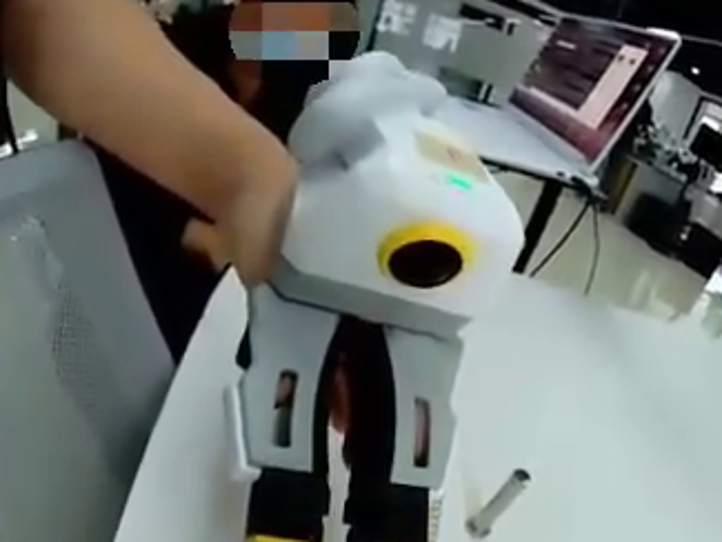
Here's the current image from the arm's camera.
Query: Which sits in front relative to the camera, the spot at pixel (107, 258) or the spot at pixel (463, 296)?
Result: spot at pixel (463, 296)
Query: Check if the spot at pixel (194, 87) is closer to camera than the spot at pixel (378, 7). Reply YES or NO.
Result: YES
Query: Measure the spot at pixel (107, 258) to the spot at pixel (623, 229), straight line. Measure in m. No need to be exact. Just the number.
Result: 4.82
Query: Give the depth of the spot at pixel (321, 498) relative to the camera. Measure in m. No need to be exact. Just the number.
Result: 0.13
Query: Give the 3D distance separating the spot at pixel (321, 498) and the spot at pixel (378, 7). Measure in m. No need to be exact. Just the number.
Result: 5.45
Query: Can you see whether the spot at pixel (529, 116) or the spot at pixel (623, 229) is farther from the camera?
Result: spot at pixel (623, 229)
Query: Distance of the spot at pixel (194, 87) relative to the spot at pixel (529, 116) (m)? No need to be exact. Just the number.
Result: 0.68
